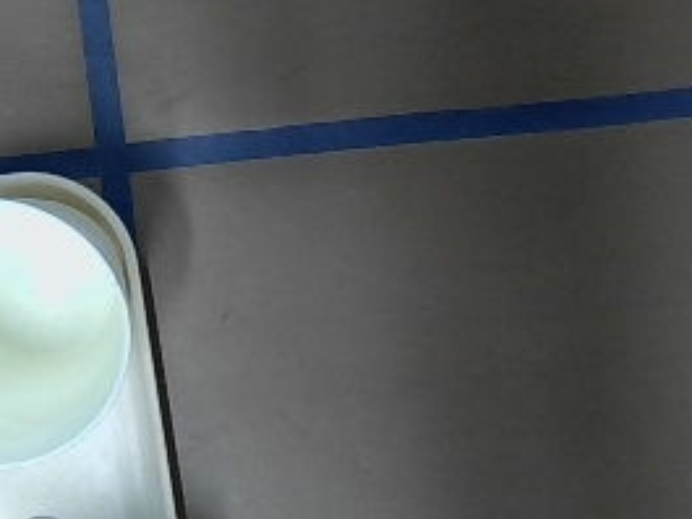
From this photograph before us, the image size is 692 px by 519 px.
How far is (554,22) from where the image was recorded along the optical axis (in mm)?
410

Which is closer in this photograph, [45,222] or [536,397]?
[45,222]

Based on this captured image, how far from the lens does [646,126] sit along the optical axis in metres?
0.418

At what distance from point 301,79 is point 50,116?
85 mm

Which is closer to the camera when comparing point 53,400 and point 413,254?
point 53,400

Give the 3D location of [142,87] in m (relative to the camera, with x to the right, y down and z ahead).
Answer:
(-0.068, -0.058, 0.403)

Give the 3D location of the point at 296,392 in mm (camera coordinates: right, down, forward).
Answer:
(-18, 47, 425)

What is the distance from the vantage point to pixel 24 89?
1.311 feet

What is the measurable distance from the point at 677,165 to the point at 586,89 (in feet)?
0.136

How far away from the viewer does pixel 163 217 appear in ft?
1.349

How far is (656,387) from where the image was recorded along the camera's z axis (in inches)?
17.09

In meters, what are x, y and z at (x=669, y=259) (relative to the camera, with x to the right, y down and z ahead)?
(0.112, 0.000, 0.427)

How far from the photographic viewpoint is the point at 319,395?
1.396 feet

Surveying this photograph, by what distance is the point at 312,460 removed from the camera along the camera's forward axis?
0.430 meters

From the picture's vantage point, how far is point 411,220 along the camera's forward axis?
1.369 ft

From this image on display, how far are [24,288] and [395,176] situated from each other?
0.132 meters

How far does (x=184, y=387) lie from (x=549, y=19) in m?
0.177

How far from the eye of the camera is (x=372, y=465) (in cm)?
43.1

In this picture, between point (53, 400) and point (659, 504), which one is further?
point (659, 504)

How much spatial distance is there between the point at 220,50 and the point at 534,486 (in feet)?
0.621

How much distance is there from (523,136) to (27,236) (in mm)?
172
